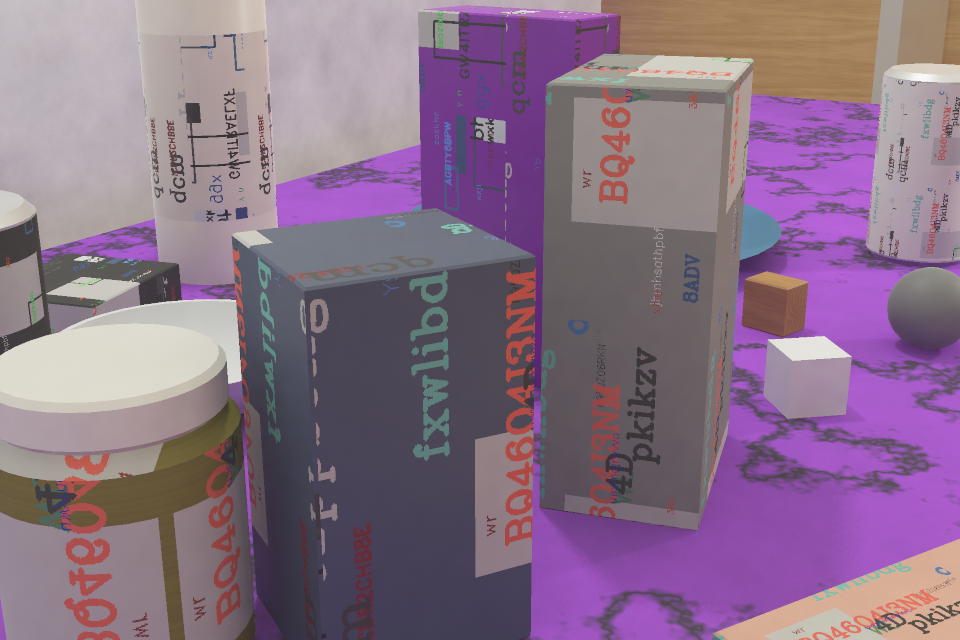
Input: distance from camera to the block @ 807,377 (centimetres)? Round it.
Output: 54
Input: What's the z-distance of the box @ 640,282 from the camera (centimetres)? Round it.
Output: 43
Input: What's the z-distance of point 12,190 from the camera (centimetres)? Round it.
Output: 86
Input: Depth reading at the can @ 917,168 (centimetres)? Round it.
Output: 76
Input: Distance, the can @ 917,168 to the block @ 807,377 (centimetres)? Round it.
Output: 28
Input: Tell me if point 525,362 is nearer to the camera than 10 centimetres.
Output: no
